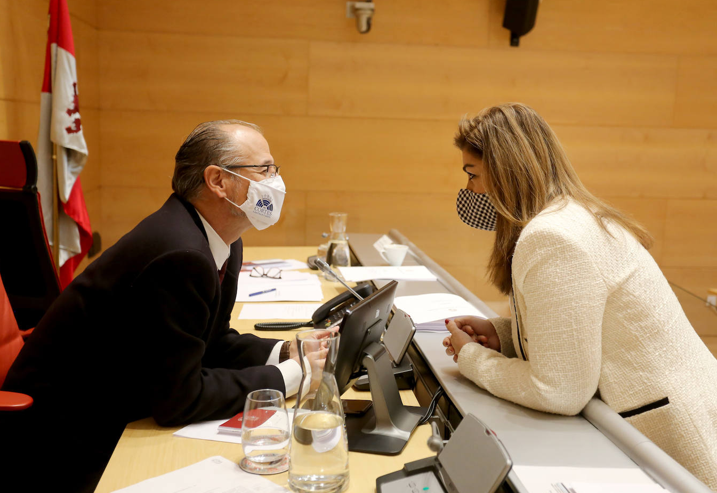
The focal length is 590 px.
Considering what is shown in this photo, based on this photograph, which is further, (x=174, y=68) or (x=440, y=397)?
(x=174, y=68)

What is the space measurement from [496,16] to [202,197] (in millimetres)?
3306

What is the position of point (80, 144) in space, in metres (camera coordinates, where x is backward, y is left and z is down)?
(-2.95, 1.38, -0.50)

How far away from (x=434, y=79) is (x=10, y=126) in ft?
8.69

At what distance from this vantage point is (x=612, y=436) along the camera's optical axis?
114cm

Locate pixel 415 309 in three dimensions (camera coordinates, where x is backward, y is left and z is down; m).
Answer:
(-1.94, -0.18, 0.21)

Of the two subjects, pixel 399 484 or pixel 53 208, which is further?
pixel 53 208

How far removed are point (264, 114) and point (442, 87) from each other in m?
1.27

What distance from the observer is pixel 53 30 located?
289 centimetres

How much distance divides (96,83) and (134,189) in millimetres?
731

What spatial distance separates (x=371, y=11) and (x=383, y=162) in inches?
39.8

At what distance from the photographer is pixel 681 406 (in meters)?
1.24

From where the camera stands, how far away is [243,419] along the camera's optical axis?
1.10 metres

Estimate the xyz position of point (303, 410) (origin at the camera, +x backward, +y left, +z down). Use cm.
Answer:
(-102, 10, 28)

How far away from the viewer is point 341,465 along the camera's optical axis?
3.37 feet

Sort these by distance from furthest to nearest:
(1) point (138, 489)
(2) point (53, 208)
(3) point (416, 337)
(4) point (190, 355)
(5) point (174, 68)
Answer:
(5) point (174, 68) → (2) point (53, 208) → (3) point (416, 337) → (4) point (190, 355) → (1) point (138, 489)

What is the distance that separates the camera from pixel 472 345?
1.40 metres

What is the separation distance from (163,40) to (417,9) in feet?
5.68

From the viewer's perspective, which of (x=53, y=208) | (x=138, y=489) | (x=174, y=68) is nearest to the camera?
(x=138, y=489)

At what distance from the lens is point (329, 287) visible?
253 centimetres

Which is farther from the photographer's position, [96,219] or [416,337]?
[96,219]

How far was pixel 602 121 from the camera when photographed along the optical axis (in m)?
4.33

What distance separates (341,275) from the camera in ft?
8.27
